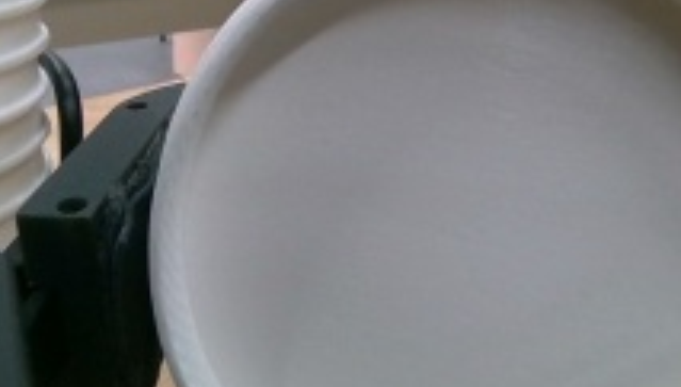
Pixel x=187, y=276 or pixel x=148, y=33: which one is nearer the camera?
pixel x=187, y=276
What's the z-distance of pixel x=81, y=167 from the camera (millimetres)? Number only.
85
Depth reading at pixel x=254, y=78 (millimetres)? Number only.
86
Can you tell how far pixel x=343, y=382 is from the camera (millimetres)? Number only.
89
What's the distance to pixel x=605, y=375 from the camera position (millimetres)? Number only.
87
Give me the depth of pixel x=372, y=68. In millimetres, please. Number only.
86
